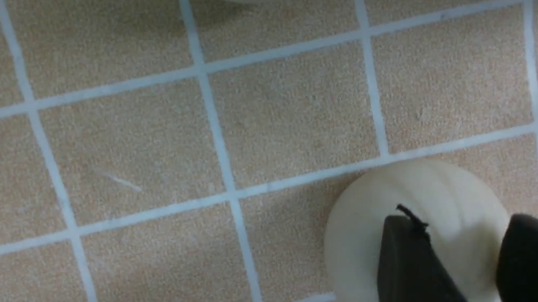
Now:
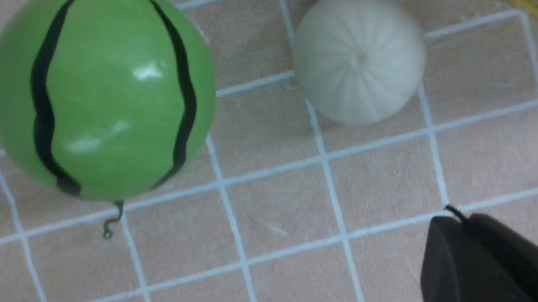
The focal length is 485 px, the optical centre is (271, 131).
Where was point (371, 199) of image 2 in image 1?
[273, 139]
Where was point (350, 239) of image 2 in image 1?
[242, 200]
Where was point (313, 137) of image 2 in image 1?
[185, 36]
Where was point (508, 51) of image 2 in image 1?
out of view
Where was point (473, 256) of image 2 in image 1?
on the gripper
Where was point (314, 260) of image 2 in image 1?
[184, 231]
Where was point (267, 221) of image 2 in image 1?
[110, 169]
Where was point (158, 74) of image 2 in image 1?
out of view
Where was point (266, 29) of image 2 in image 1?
out of view
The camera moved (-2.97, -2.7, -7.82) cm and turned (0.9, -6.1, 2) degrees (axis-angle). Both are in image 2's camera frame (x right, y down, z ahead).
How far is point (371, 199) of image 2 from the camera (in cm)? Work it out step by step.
Match in image 1: (273, 139)
Lens distortion: small
Without the rotation = (273, 139) rotated by (-0.9, 6.1, -2) degrees = (325, 146)
Parallax in y = 146 - 199 = -53 px
Pixels from centre = 146 - 131 = 15 px
Depth = (focal length * move down - pixels from centre * move ahead) / parallax = (485 * (-2.7) - 15 * (-7.82)) / (-53) = (-1309.5 - (-117.3)) / (-53) = -1192.2 / (-53) = 22.5 cm
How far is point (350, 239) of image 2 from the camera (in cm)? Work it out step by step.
Match in image 1: (242, 200)
Lens distortion: small
Without the rotation = (242, 200) rotated by (-0.9, 6.1, -2) degrees = (296, 208)
Parallax in x = 296 - 350 = -54 px
Pixels from centre = 296 - 271 = 25 px
Depth = (focal length * move right - pixels from centre * move ahead) / parallax = (485 * (-2.97) - 25 * (-7.82)) / (-54) = (-1440.45 - (-195.5)) / (-54) = -1244.95 / (-54) = 23.1 cm
